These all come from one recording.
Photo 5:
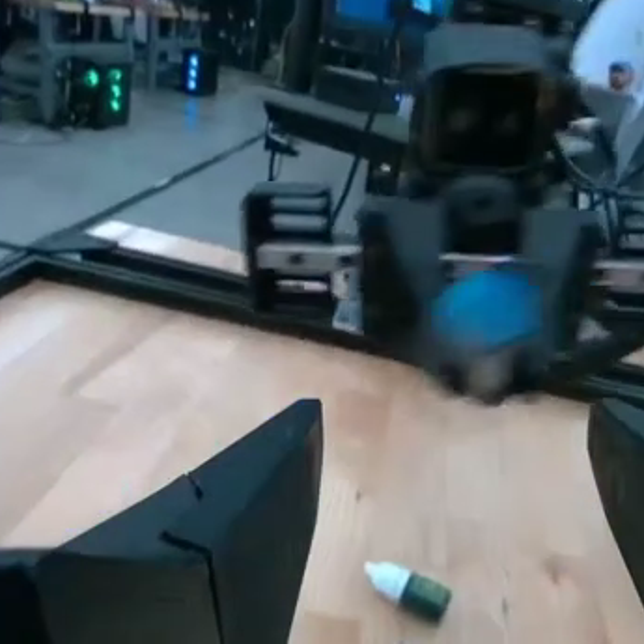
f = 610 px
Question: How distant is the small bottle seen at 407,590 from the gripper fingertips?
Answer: roughly 244mm

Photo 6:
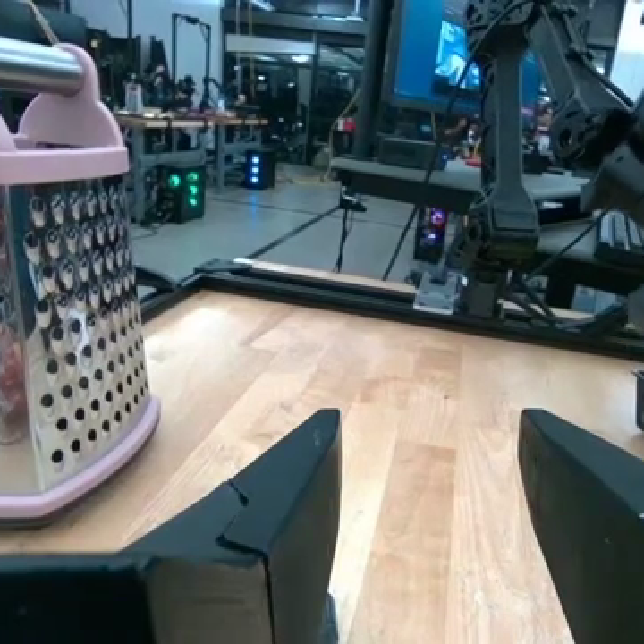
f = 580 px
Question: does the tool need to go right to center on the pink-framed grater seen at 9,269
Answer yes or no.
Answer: no

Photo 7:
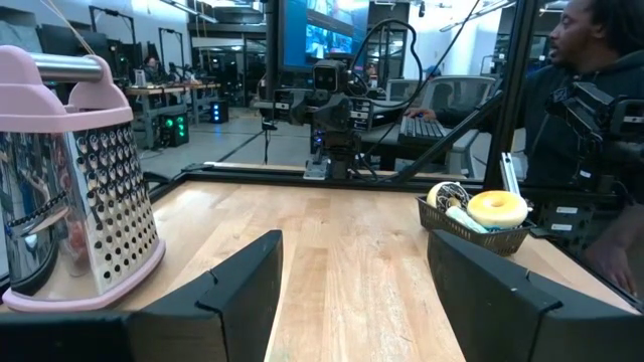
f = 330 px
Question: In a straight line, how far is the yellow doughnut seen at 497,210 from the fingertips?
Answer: roughly 446mm

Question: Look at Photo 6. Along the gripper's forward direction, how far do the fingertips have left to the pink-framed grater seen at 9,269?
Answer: roughly 179mm

